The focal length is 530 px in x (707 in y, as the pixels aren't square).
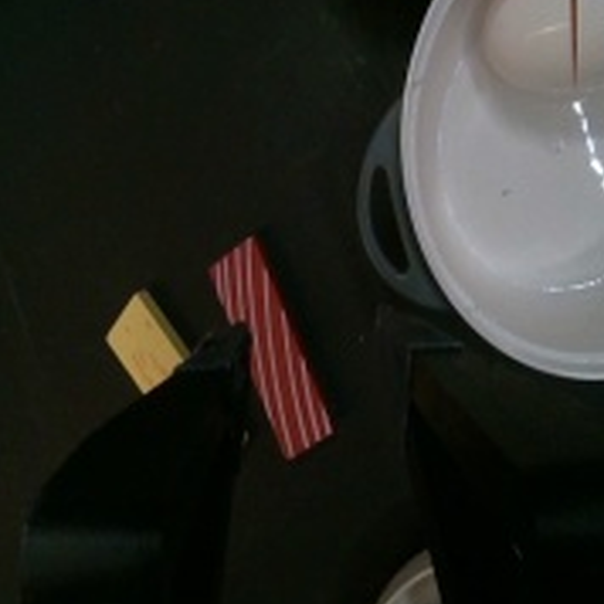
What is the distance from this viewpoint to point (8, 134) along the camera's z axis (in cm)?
26.7

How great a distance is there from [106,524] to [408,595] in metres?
0.18

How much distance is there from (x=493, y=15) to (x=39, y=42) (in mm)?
213

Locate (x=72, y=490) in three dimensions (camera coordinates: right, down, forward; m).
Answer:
(-0.033, 0.020, 0.076)

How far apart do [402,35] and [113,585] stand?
0.20 m

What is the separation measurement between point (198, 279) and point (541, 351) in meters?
0.15

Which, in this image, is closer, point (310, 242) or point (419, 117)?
point (419, 117)

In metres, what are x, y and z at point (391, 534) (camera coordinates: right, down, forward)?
(0.040, 0.077, 0.240)

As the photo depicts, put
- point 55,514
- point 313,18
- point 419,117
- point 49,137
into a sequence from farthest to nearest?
point 49,137
point 313,18
point 419,117
point 55,514

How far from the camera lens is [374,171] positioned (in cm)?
18.3

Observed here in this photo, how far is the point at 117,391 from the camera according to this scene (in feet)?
0.87

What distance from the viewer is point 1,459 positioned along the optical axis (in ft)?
0.94

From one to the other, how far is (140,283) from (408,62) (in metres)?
0.14

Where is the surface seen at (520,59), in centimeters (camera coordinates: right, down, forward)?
(7.5, -6.3, 18.3)

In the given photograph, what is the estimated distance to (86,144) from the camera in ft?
0.84

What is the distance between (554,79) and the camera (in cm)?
18.2

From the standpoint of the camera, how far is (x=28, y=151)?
0.27 m

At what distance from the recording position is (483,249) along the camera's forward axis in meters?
0.21

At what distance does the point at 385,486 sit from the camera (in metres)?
0.24

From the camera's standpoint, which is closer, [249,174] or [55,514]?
[55,514]

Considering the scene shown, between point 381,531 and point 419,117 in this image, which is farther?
point 381,531

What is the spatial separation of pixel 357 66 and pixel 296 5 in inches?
1.33

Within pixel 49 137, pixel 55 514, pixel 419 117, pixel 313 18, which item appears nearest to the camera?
pixel 55 514
